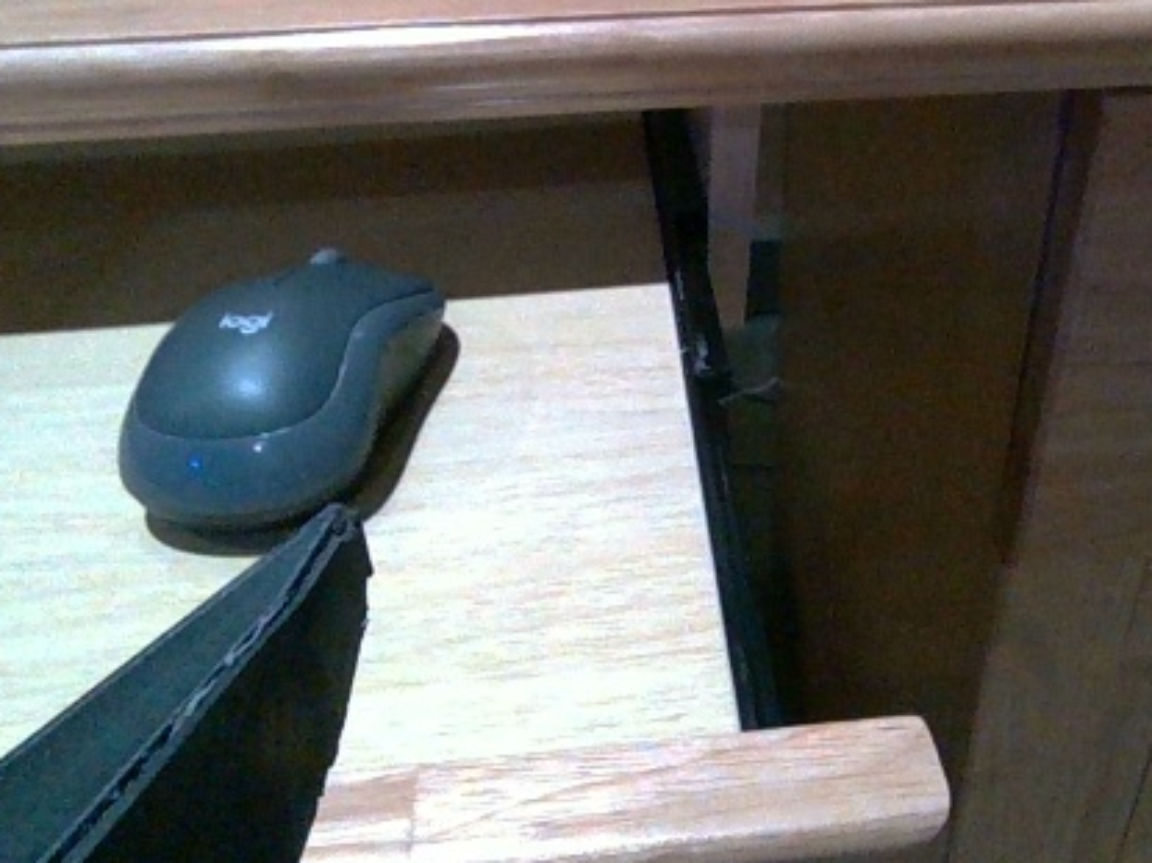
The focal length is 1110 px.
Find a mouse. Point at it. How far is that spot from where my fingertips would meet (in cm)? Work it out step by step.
Where the fingertips would meet: at (803, 550), depth ~ 10.0 cm
Mouse: at (262, 400), depth ~ 22.5 cm
Ahead = object depth - fingertip depth = 22.5 - 10.0 = 12.5 cm
Right of the fingertips ~ -10.0 cm
Down from the fingertips ~ -0.2 cm
Total distance = sqrt(ahead**2 + right**2 + down**2) = sqrt(12.5**2 + (-10.0)**2 + (-0.2)**2) = 16.0 cm
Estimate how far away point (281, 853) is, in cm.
8.6
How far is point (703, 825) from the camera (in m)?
0.157
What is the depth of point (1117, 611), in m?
0.453
